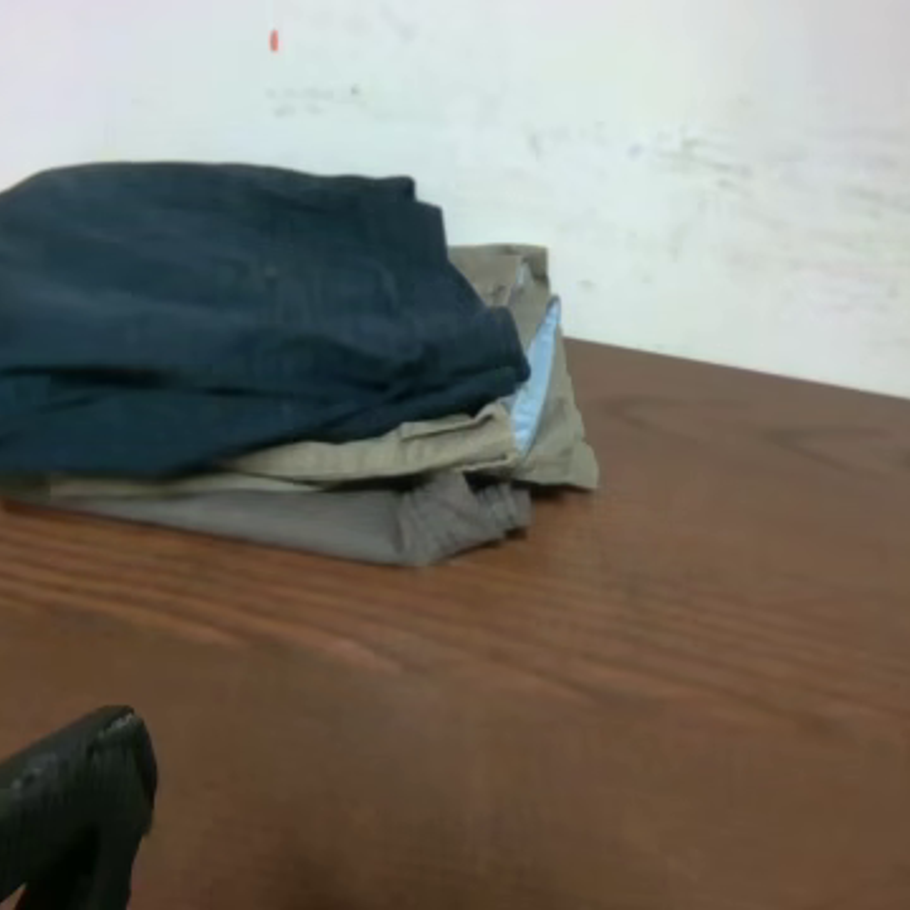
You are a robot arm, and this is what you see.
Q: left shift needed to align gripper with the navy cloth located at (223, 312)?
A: Yes
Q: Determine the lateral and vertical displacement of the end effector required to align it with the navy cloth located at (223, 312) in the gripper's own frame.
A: Left 148 mm, down 35 mm
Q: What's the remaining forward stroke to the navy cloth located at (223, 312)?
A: 299 mm
